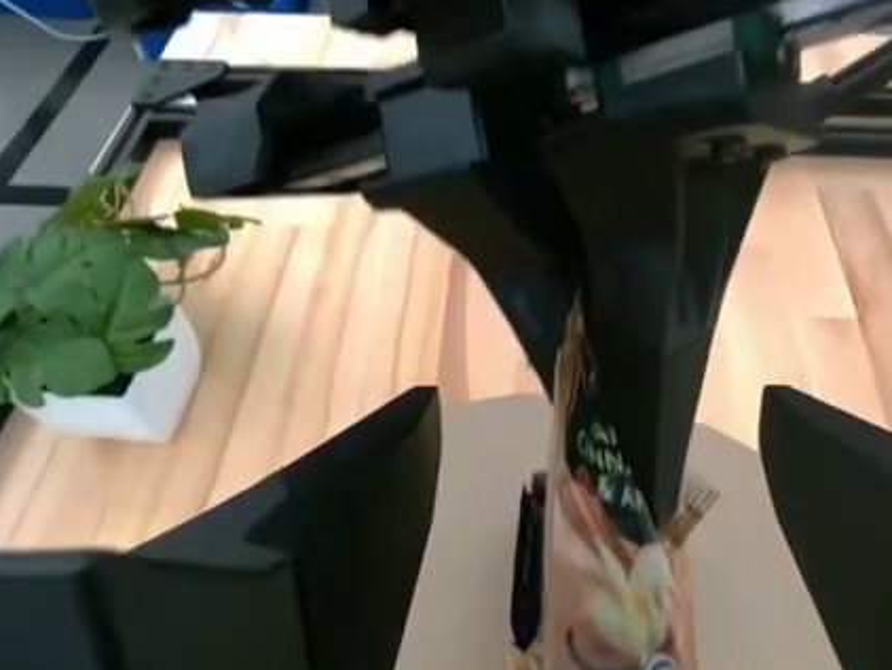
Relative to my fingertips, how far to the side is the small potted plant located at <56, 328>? left: 22.3 centimeters
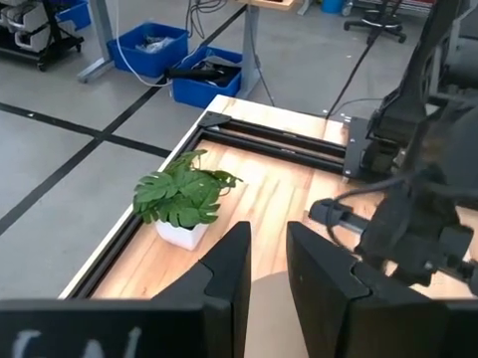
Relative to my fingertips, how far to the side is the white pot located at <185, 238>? left: 9.2 centimeters
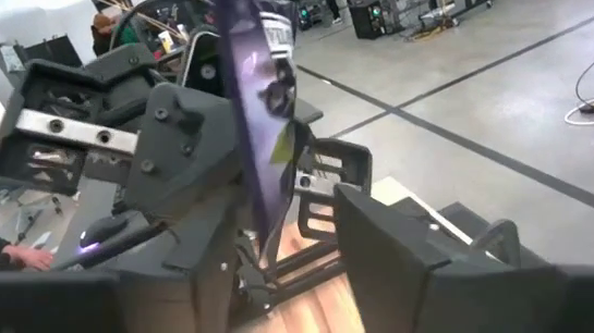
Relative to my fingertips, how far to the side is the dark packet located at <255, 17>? left: 1.1 centimeters
